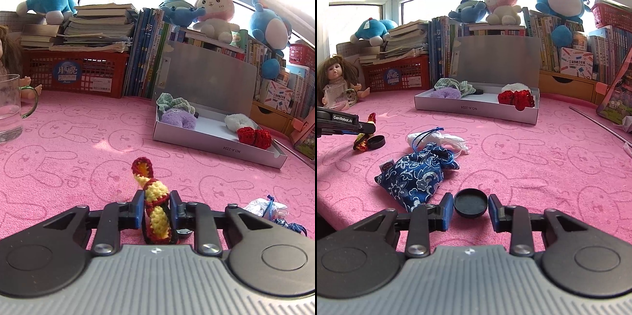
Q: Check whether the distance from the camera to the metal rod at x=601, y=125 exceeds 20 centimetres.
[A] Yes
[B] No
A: [A] Yes
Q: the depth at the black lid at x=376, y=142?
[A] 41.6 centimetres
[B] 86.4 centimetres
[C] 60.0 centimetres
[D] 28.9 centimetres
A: [D] 28.9 centimetres
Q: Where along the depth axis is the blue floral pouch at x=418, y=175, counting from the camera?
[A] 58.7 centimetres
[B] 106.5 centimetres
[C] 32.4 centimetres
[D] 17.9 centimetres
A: [D] 17.9 centimetres
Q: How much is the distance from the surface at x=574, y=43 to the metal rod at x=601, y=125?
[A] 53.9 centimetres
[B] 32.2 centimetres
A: [B] 32.2 centimetres
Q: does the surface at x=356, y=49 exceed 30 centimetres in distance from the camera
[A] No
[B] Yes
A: [B] Yes
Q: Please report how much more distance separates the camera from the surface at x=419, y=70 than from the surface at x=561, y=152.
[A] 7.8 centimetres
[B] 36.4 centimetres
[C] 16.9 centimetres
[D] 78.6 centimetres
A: [B] 36.4 centimetres
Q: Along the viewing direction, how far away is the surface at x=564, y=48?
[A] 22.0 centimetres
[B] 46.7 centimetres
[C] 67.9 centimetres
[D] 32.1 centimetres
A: [B] 46.7 centimetres
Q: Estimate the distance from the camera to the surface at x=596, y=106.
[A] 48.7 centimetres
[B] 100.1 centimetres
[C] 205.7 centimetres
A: [A] 48.7 centimetres
